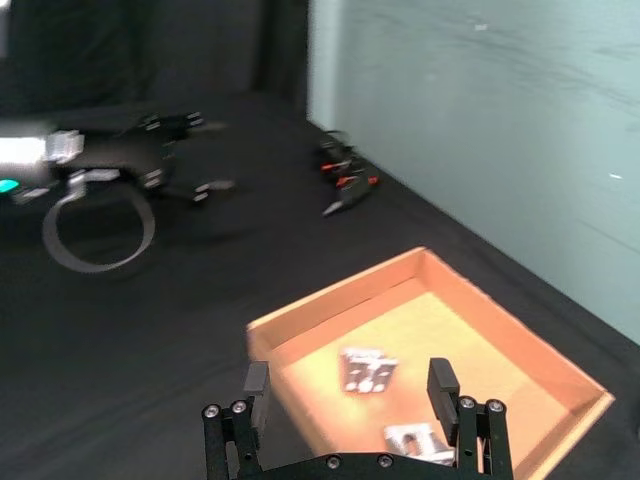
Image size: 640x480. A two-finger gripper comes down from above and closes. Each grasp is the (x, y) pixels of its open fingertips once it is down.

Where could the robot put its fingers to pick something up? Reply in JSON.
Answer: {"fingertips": [[323, 394], [405, 372]]}

